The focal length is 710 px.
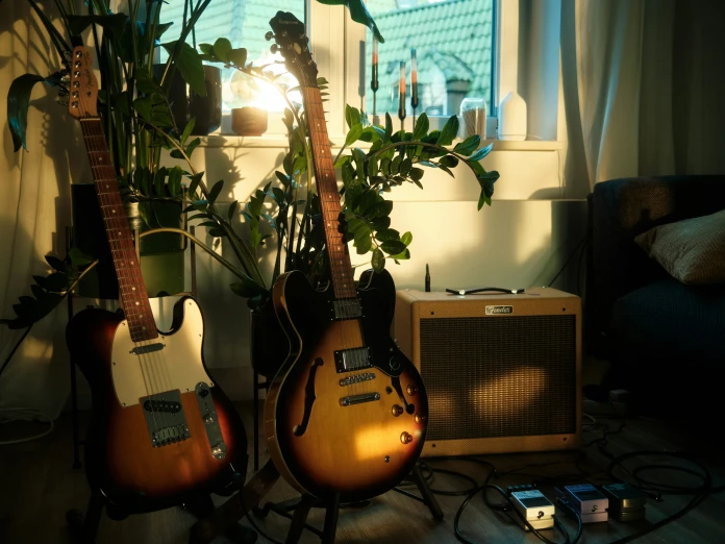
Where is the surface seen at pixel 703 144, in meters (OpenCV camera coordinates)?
(1.17, -0.44, 2.46)

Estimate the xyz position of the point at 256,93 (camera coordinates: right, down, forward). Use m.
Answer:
(-0.33, -0.56, 2.20)

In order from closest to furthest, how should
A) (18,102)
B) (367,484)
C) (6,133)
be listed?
(367,484) < (18,102) < (6,133)

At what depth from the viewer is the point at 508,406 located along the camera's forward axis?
5.80 ft

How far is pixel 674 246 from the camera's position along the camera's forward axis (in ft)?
6.05

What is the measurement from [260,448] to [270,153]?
0.86 m

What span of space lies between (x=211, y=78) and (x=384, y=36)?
0.71 meters

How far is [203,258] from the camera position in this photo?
208 cm

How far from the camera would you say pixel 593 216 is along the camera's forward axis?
2.20 meters

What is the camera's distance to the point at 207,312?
2.10m

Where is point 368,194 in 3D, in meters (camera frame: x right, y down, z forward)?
(0.01, -0.16, 1.47)

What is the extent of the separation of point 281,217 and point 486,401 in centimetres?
68

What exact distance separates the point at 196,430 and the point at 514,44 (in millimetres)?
1828

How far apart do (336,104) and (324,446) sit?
1.38 metres

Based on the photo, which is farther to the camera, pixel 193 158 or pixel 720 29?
pixel 720 29

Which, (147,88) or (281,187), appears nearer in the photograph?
(147,88)

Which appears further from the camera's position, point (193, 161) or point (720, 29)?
point (720, 29)

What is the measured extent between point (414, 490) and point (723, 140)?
5.68 feet

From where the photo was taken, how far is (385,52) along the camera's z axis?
2.48 meters

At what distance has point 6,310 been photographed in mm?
1955

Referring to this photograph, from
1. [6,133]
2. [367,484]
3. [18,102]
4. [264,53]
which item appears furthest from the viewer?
[264,53]

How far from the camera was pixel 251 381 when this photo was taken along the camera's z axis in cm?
227

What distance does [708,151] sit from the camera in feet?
8.13
